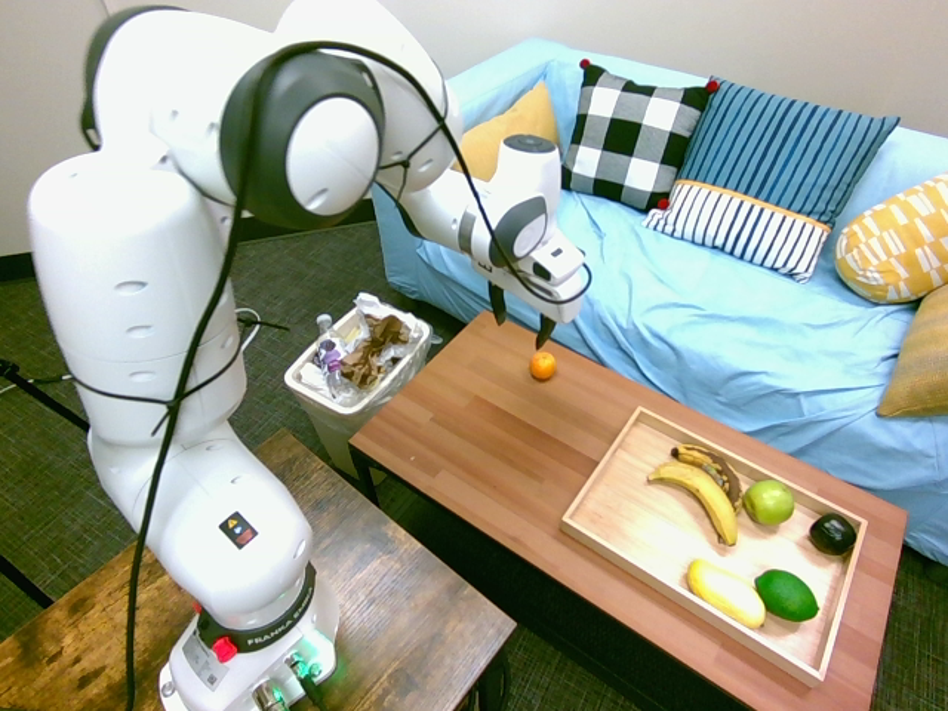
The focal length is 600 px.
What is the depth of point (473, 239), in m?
0.72
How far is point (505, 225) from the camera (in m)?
0.70
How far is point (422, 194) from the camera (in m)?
0.56
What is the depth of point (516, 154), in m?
0.73
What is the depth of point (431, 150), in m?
0.50
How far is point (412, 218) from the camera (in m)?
0.76
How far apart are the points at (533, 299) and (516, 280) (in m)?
0.04
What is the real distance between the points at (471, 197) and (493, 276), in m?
0.23
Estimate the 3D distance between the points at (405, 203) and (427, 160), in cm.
22.5
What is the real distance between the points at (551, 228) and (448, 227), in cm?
16.0
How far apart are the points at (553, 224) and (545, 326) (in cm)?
17.2
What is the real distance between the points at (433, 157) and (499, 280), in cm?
43.3
